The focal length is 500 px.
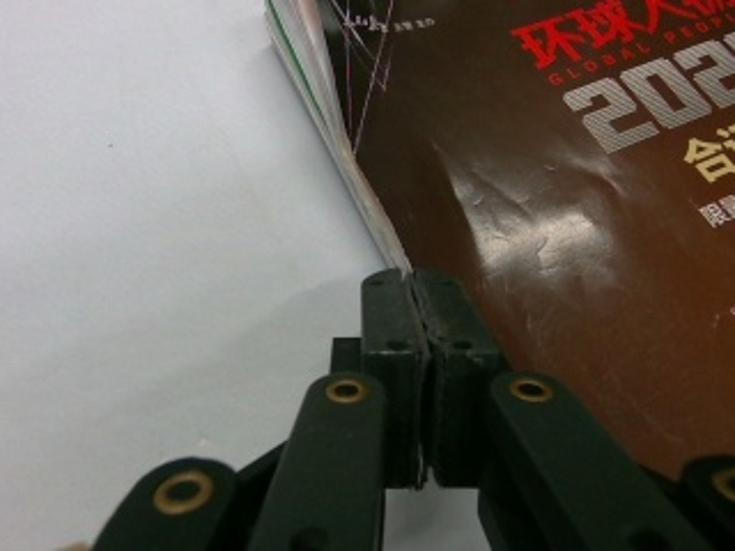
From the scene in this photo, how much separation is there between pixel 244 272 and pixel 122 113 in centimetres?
6.1

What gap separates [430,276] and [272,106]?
0.250 feet

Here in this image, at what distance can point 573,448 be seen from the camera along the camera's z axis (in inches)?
2.27

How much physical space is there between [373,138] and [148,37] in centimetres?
8.2

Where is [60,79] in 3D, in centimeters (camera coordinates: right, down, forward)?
(-8.8, -5.6, 14.2)

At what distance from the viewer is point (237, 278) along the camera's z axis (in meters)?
0.118

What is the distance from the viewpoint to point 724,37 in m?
0.159

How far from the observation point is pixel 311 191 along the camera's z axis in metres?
0.129

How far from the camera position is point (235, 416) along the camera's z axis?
105 mm

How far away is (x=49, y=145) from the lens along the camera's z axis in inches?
5.17

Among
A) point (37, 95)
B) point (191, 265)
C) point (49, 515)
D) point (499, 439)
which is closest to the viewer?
point (499, 439)

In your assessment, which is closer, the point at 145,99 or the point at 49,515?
the point at 49,515

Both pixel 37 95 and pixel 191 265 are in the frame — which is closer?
pixel 191 265

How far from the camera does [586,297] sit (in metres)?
0.108

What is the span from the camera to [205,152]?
0.133 metres

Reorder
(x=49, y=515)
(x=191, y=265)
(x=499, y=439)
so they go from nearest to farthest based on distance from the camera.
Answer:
(x=499, y=439) → (x=49, y=515) → (x=191, y=265)

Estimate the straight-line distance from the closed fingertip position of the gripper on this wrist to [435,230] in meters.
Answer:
0.019

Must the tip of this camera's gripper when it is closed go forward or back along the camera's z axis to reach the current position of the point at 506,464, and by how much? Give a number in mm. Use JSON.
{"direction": "back", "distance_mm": 50}

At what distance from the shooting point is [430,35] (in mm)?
147

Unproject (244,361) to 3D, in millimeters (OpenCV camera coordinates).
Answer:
(-27, 19, 110)

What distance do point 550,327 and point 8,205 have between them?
132mm

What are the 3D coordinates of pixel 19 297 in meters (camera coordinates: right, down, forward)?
(-0.079, 0.005, 0.113)

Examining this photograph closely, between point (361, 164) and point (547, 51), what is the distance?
2.91 inches

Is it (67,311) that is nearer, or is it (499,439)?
(499,439)

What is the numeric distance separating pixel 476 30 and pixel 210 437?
0.442 feet

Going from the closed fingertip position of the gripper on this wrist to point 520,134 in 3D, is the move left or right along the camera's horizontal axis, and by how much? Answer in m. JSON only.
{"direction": "right", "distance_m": 0.031}

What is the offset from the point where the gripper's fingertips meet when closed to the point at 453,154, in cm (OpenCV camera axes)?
(1.2, -3.8, 1.3)
